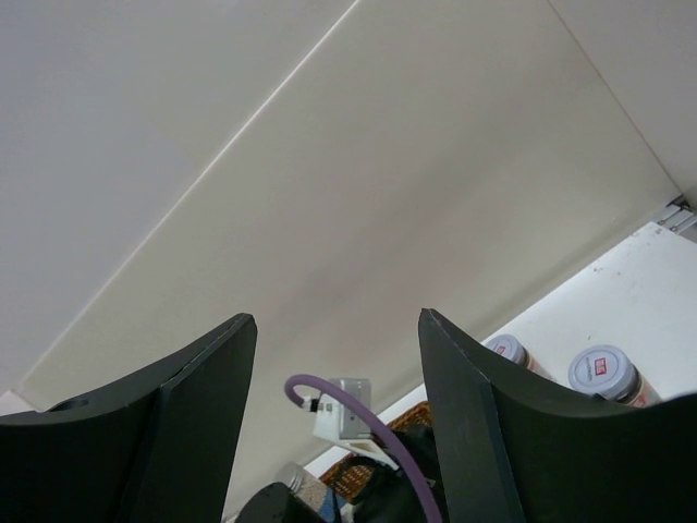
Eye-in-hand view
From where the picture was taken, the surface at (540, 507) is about 2.4 inches away.
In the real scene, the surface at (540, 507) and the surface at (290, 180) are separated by 26.0 inches, point to point.
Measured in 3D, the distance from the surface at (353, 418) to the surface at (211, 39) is 23.6 inches.
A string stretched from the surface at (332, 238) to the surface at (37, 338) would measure 25.7 inches.
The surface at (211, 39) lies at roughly 25.2 inches from the camera.
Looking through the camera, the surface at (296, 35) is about 24.9 inches away.
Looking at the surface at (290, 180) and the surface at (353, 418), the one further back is the surface at (290, 180).
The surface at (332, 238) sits 28.6 inches from the camera.
